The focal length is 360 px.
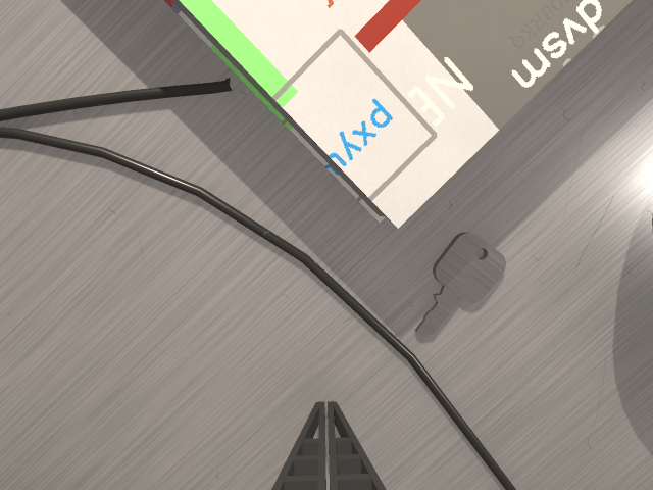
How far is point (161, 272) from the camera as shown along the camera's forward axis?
122mm

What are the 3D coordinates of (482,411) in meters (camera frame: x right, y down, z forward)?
(0.057, 0.061, 0.132)

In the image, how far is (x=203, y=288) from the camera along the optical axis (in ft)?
0.403

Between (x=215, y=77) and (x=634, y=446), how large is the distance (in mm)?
200

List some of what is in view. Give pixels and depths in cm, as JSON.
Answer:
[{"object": "key", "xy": [461, 278], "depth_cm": 12.3}]

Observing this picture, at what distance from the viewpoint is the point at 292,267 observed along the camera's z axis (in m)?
0.123

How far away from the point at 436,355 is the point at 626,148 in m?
0.096

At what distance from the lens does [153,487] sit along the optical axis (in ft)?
0.428

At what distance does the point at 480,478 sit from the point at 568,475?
1.34 inches

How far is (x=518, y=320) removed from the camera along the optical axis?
12.8 centimetres

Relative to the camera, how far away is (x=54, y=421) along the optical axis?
126mm

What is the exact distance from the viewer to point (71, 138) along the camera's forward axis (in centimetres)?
11.6

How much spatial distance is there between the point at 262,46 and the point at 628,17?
12.1cm

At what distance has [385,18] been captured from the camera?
8.9 cm

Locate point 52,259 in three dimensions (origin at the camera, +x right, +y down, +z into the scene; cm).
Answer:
(-9.1, 0.5, 12.0)
